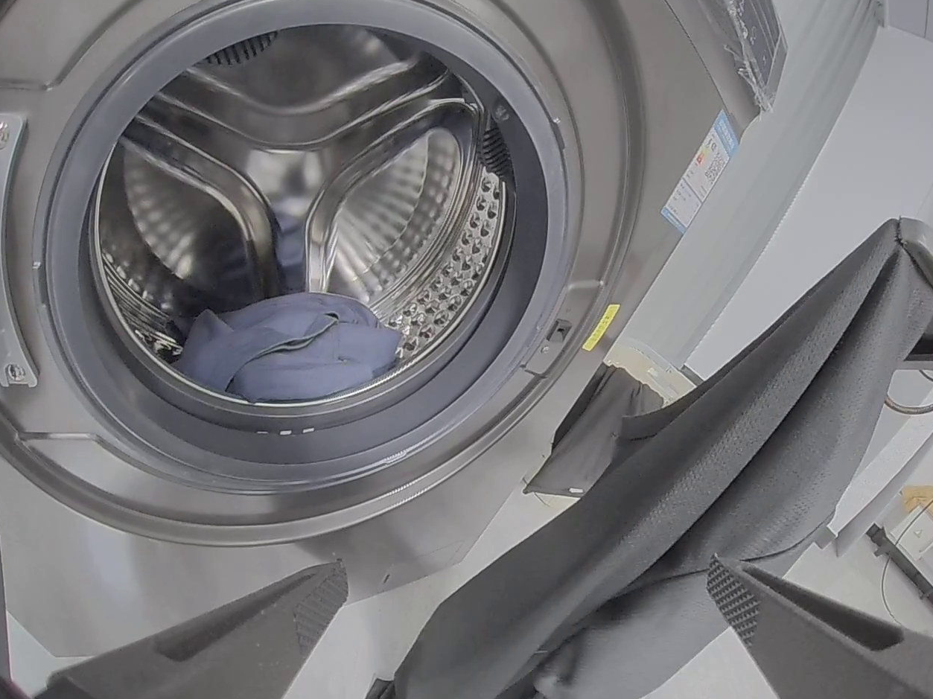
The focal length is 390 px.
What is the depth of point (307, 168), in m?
0.36
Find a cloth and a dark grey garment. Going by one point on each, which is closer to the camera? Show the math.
Cloth: pixel (298, 346), depth ≈ 35.4 cm
Dark grey garment: pixel (587, 438), depth ≈ 67.4 cm
Depths: 35.4 < 67.4
Closer: cloth
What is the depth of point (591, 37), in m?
0.18
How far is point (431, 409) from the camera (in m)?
0.33
